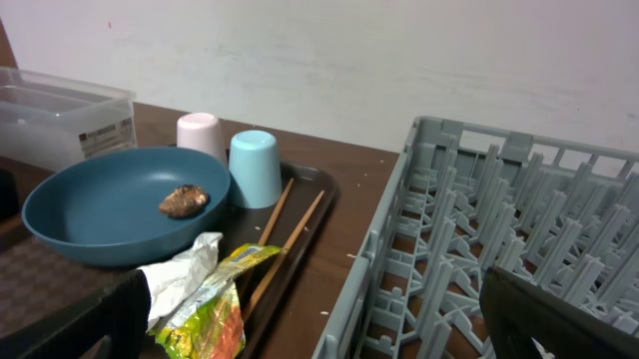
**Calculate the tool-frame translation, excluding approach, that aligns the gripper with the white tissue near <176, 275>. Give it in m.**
0.117 meters left and 0.113 meters down

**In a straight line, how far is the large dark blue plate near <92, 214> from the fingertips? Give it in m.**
0.384 meters

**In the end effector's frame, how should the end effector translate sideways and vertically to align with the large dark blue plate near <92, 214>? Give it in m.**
0.264 meters left and 0.124 meters down

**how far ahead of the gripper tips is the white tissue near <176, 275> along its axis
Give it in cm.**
13.6 centimeters

